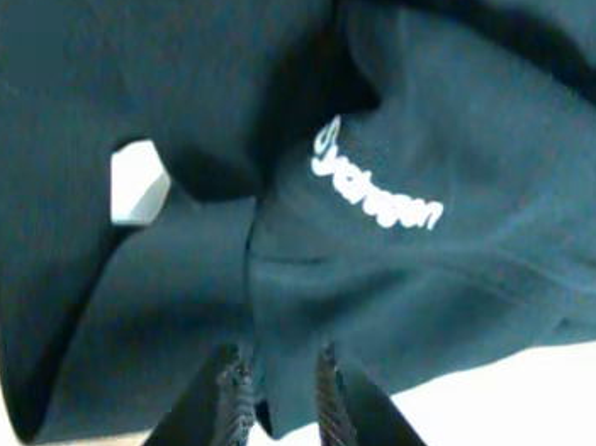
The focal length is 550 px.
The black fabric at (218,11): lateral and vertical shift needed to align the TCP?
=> 1.7 centimetres to the left; 4.6 centimetres up.
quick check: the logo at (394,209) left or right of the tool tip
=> Right.
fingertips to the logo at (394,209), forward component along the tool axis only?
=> 5.5 centimetres.
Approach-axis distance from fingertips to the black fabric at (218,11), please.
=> 8.5 centimetres.
